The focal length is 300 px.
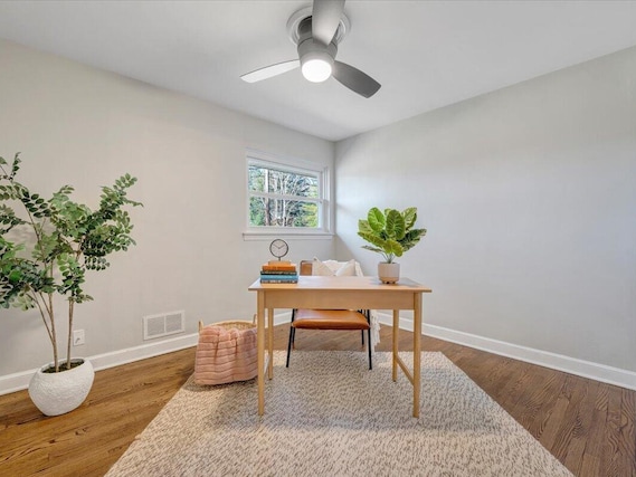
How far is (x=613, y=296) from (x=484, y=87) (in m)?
1.93

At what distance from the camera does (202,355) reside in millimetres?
1992

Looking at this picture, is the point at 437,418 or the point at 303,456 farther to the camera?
the point at 437,418

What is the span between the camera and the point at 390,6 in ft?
5.64

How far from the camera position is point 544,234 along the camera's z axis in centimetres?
246

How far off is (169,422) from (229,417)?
0.32 meters

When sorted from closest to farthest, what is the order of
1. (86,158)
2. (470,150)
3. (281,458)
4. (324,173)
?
(281,458), (86,158), (470,150), (324,173)

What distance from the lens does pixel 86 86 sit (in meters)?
2.24

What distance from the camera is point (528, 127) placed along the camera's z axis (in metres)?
2.56

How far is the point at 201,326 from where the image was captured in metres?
2.12

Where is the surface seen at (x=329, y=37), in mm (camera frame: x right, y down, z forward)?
(58, -1093, 1613)

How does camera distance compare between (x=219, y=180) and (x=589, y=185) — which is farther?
(x=219, y=180)

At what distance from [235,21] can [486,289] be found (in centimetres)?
292

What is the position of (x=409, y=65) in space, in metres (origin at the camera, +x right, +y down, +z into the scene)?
(0.71, -1.35, 2.33)

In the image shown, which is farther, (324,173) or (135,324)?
(324,173)

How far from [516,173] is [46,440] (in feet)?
12.0

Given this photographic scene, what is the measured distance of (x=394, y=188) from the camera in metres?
3.52

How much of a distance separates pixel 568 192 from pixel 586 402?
148cm

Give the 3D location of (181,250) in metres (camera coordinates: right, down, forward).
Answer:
(-1.28, 0.11, 2.74)

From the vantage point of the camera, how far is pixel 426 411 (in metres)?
1.76

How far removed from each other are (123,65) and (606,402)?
408 centimetres

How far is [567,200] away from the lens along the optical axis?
236 centimetres

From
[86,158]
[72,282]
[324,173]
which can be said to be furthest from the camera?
[324,173]
